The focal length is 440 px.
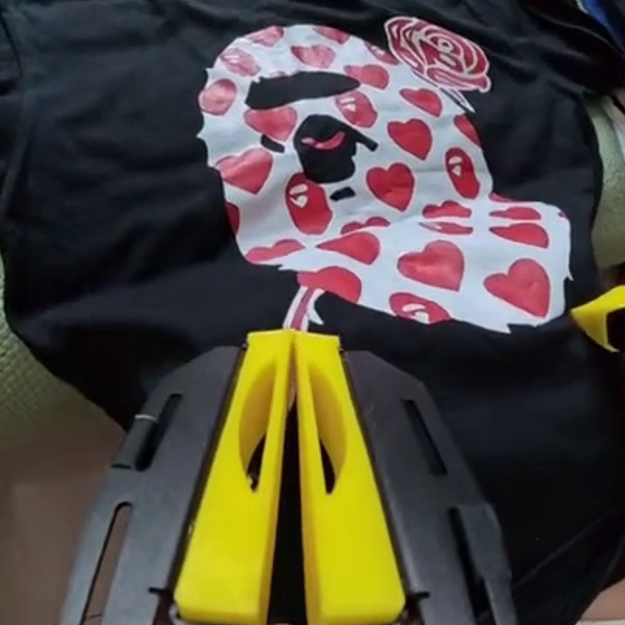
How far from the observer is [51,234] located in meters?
0.251

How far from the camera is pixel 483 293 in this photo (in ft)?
0.838

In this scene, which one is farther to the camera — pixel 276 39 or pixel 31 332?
pixel 276 39

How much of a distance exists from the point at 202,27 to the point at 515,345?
365mm

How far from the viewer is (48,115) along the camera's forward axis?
272 millimetres

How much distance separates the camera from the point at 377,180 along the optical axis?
326 mm

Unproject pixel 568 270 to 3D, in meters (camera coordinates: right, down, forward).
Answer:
(0.175, -0.032, 0.271)

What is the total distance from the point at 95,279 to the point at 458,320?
0.220 meters

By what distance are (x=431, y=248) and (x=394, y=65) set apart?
21.4cm

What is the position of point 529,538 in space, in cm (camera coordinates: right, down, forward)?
(13.0, 12.9, 21.6)

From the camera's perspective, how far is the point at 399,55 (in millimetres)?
386

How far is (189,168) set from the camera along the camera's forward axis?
0.960ft

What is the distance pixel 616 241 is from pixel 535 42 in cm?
26.0

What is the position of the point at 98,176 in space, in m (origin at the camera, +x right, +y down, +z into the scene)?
(-0.146, -0.097, 0.274)

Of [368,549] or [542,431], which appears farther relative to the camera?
[542,431]

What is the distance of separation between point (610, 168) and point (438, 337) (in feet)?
1.244

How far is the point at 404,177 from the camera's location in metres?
0.333

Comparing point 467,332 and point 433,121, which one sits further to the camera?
point 433,121

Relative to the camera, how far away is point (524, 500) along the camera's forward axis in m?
0.217

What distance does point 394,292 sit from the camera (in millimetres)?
249

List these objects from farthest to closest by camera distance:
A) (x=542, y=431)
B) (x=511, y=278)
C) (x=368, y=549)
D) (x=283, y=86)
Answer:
(x=283, y=86), (x=511, y=278), (x=542, y=431), (x=368, y=549)

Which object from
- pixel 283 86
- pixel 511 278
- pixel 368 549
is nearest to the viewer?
pixel 368 549

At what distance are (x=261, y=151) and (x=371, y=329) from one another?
0.163 m
